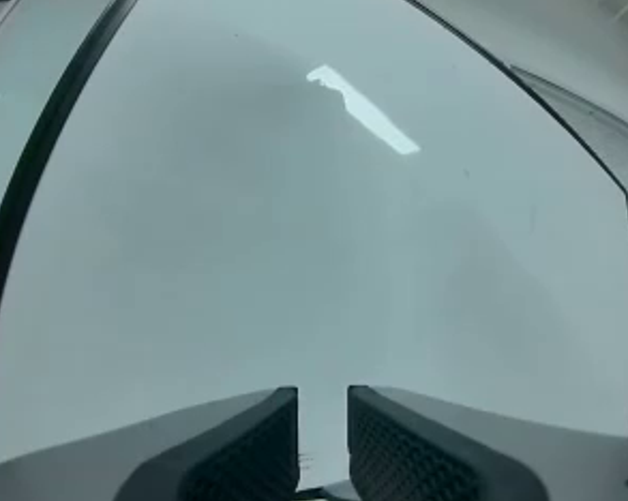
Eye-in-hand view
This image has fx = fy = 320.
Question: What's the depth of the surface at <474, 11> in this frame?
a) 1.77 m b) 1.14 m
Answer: b

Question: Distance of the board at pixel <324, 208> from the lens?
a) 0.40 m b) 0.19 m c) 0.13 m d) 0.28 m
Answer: d

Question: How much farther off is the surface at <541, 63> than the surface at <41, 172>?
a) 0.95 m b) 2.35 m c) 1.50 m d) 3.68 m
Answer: a

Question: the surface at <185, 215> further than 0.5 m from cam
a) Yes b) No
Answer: b

